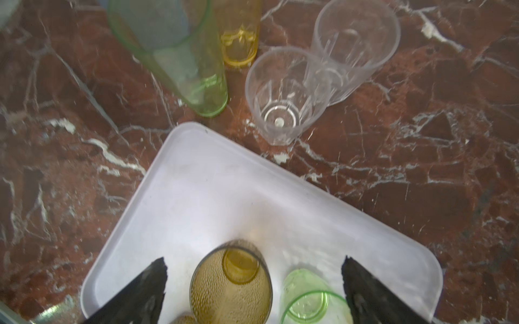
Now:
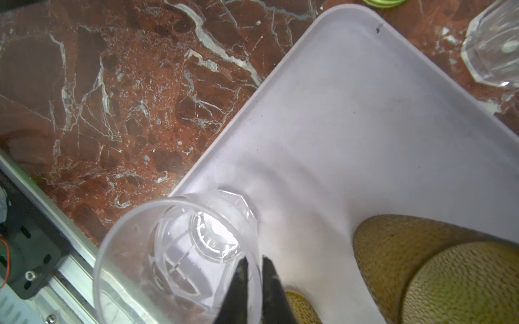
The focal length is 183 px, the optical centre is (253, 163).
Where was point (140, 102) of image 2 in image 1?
[69, 208]
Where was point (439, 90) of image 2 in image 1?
[249, 155]
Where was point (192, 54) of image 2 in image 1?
[102, 168]
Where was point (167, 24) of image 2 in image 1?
[84, 153]
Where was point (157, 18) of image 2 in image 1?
[77, 151]
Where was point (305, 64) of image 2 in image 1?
[172, 158]
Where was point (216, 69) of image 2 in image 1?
[118, 173]
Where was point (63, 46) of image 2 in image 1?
[12, 183]
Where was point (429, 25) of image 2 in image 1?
[238, 120]
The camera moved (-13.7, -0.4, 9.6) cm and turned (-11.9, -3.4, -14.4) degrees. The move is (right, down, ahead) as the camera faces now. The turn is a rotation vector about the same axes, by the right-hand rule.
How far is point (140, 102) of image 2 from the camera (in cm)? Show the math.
Match in image 1: (69, 208)
Lens distortion: small
With the camera's turn undone = (69, 208) rotated by (11.9, 3.4, 14.4) degrees = (90, 125)
Shift in x = 90 - 140 = -50 px
Pixels from centre = 90 - 253 = -163 px
Depth = (focal length * move right - pixels from centre * move ahead) / shift = (183 * (-13.7) - (-163) * 9.6) / (-50) = (-2507.1 - (-1564.8)) / (-50) = -942.3 / (-50) = 18.8 cm
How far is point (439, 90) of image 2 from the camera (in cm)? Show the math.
Match in image 1: (249, 155)
Lens distortion: small
With the camera's turn undone = (249, 155) rotated by (11.9, 3.4, 14.4) degrees = (267, 117)
Shift in x = 267 - 439 = -172 px
Pixels from centre = 267 - 253 = 14 px
Depth = (focal length * move right - pixels from centre * move ahead) / shift = (183 * (-13.7) - 14 * 9.6) / (-172) = (-2507.1 - 134.4) / (-172) = -2641.5 / (-172) = 15.4 cm
